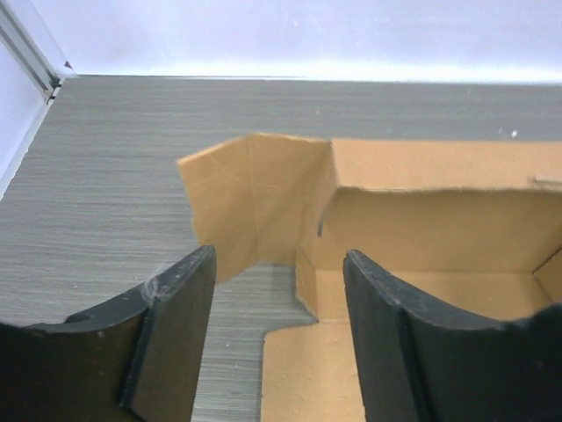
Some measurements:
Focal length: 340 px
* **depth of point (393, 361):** 8.3 centimeters.
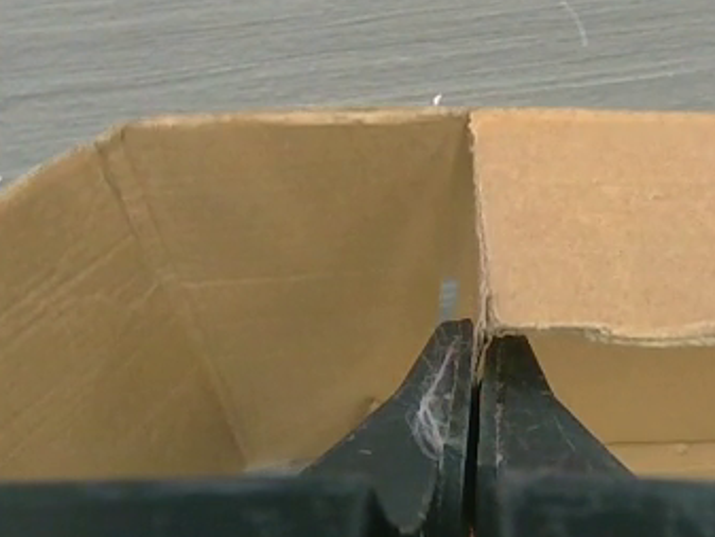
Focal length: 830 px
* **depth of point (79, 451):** 19.6 centimeters.
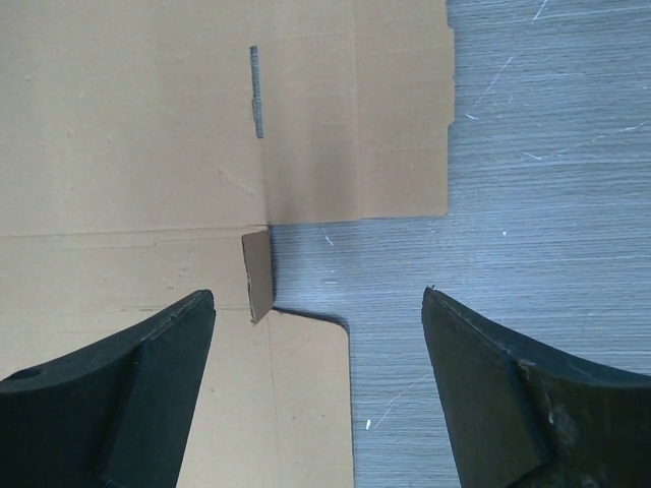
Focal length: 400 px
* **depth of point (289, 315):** 29.4 centimeters.
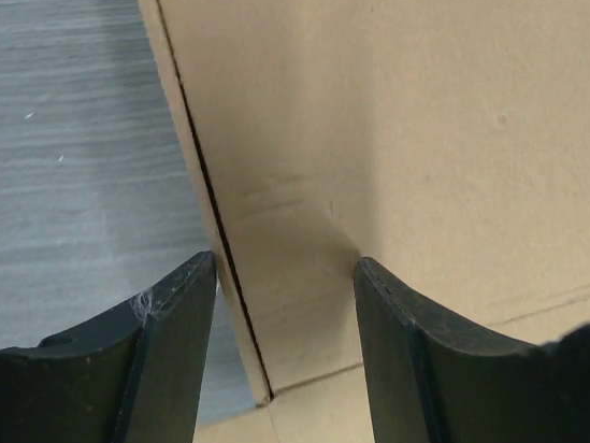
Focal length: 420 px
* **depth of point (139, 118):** 18.6 centimeters.
